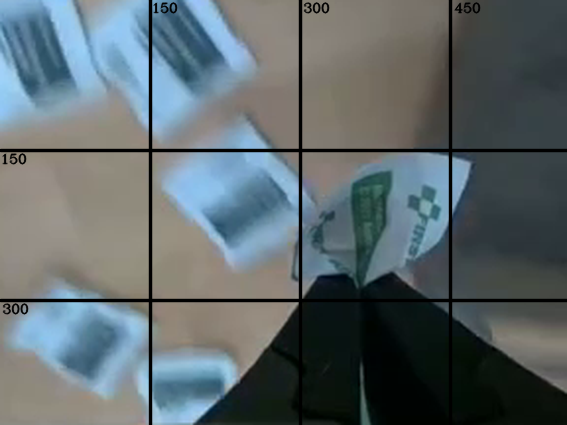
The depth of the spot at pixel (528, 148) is 28.1 cm.
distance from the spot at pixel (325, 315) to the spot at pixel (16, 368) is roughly 27.8 cm
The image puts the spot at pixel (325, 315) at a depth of 8.5 cm.
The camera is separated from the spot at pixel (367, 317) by 8.9 cm.
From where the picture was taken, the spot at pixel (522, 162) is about 28.4 cm away.
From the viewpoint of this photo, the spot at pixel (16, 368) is 31.8 cm away.
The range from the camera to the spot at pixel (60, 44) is 24.8 cm.
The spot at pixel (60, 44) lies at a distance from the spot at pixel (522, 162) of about 20.4 cm.
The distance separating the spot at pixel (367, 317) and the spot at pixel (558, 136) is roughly 22.6 cm.
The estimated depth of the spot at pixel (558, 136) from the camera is 27.9 cm.
